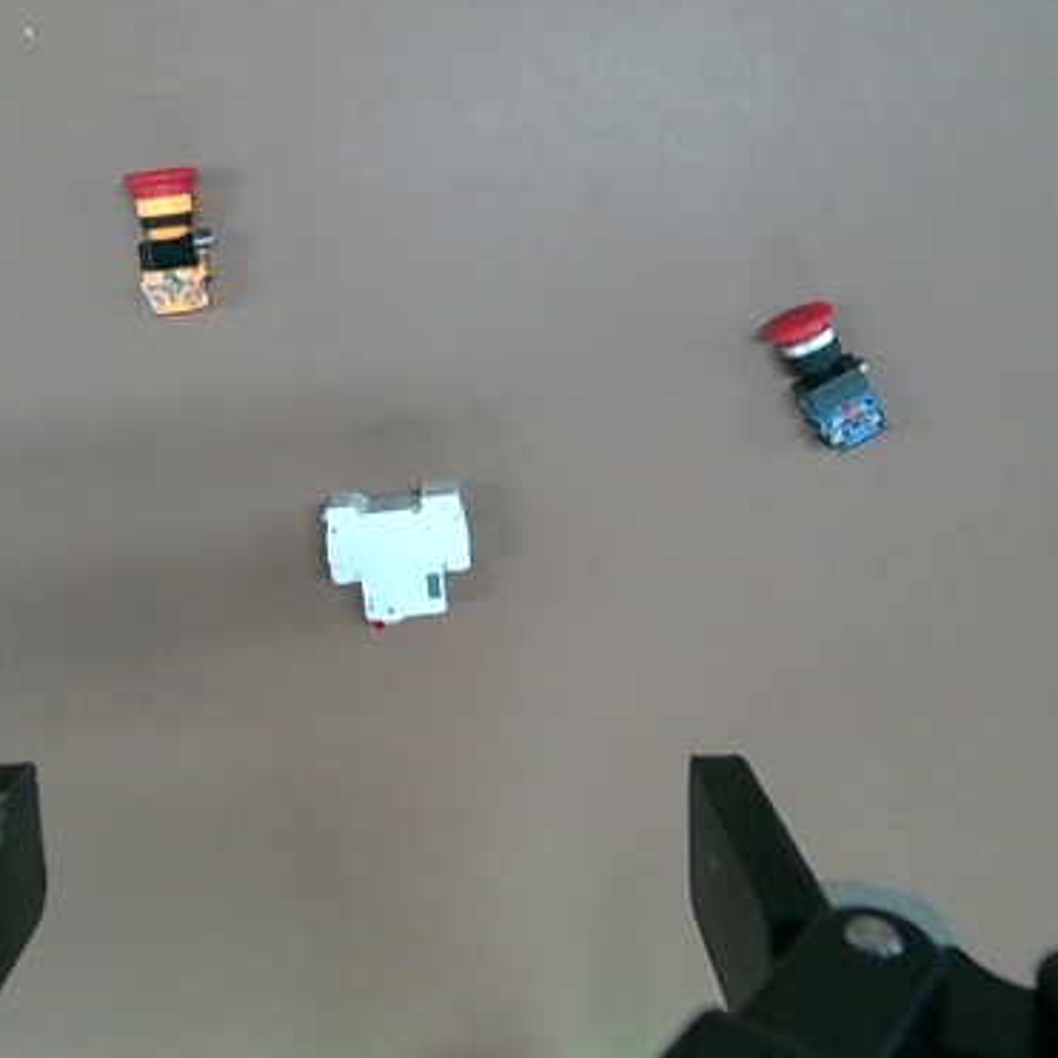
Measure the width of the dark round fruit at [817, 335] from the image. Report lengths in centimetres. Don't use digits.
Not in view.

